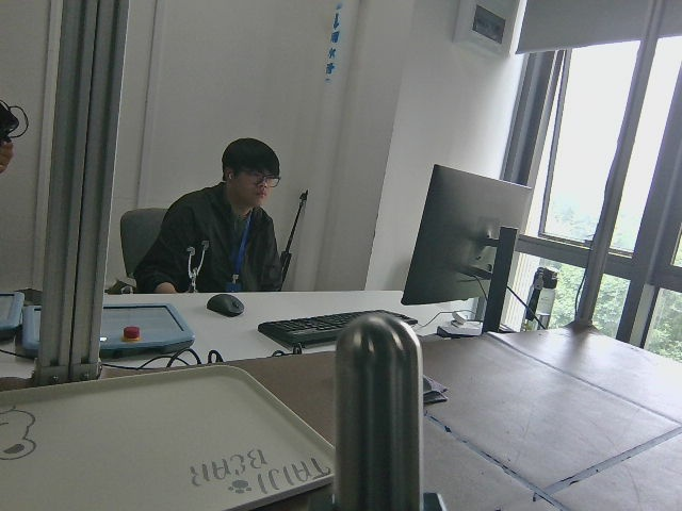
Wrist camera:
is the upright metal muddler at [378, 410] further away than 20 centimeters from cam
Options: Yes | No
No
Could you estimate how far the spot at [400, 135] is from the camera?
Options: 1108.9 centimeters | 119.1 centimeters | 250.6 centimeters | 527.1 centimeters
250.6 centimeters
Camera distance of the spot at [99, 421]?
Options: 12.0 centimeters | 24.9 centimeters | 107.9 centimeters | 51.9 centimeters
51.9 centimeters
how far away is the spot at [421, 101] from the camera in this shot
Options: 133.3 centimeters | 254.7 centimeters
254.7 centimeters
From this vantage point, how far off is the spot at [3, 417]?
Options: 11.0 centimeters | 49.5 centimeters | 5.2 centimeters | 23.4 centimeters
49.5 centimeters
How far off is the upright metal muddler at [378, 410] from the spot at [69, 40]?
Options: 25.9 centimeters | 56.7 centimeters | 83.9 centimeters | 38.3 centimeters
56.7 centimeters
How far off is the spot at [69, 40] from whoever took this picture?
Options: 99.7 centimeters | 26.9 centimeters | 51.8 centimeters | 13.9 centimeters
51.8 centimeters
